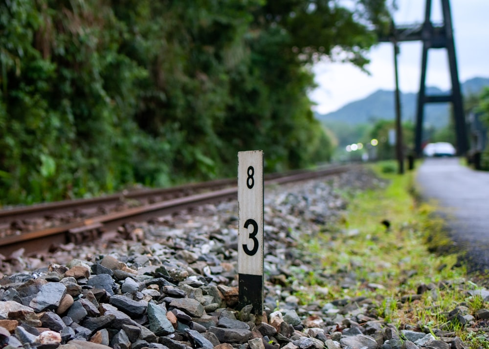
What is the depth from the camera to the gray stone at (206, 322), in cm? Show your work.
Edge pixels: (192, 318), (217, 321)
True size across the line of sight ~ 14.8 cm
Apparent size = sqrt((217 - 192)**2 + (321 - 318)**2) = 25 px
Focal length ~ 420 px
Depth = focal length * true size / apparent size = 420 * 14.8 / 25 = 248.6 cm
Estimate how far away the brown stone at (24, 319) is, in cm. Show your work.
Edge pixels: (8, 312), (41, 323)
True size across the line of sight ~ 16.5 cm
Apparent size = sqrt((41 - 8)**2 + (323 - 312)**2) = 35 px
Depth = focal length * true size / apparent size = 420 * 16.5 / 35 = 198.0 cm
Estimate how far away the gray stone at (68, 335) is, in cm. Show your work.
Edge pixels: (61, 340), (75, 332)
True size across the line of sight ~ 7.2 cm
Apparent size = sqrt((75 - 61)**2 + (340 - 332)**2) = 16 px
Depth = focal length * true size / apparent size = 420 * 7.2 / 16 = 189.0 cm
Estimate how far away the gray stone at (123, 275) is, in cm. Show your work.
Edge pixels: (113, 275), (135, 275)
True size across the line of sight ~ 14.1 cm
Apparent size = 135 - 113 = 22 px
Depth = focal length * true size / apparent size = 420 * 14.1 / 22 = 269.2 cm
